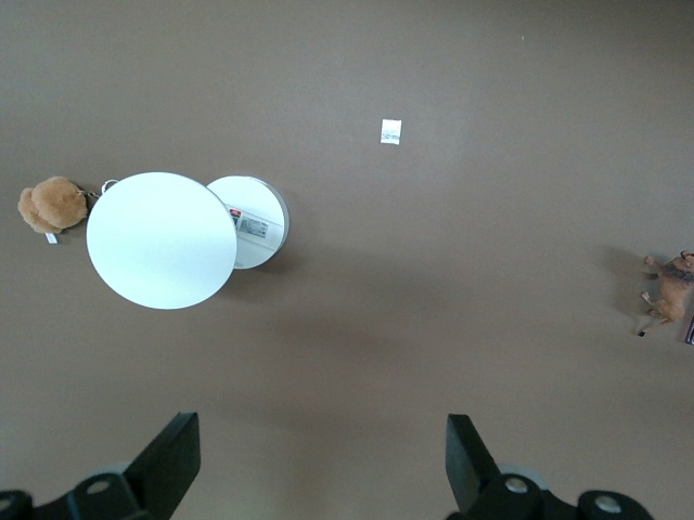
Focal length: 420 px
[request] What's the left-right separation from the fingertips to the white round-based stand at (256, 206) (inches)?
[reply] Left 4.2 inches
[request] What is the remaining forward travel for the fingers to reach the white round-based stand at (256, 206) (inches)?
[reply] 14.5 inches
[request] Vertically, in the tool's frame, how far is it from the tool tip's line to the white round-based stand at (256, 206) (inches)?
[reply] Up 4.1 inches
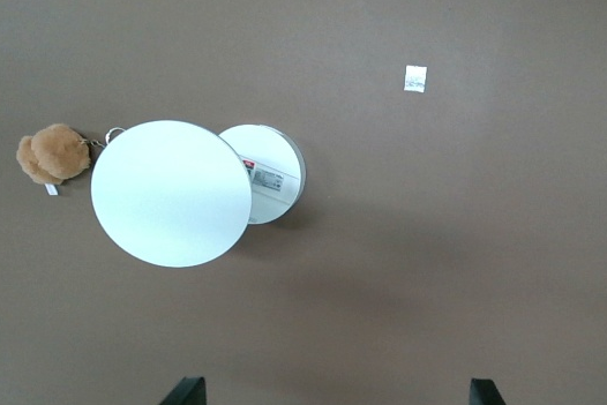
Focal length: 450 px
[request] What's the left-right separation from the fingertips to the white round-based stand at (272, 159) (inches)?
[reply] Left 3.9 inches
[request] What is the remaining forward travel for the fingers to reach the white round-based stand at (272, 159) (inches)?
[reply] 14.5 inches
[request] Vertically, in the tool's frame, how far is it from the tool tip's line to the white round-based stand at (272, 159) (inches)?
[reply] Up 3.9 inches
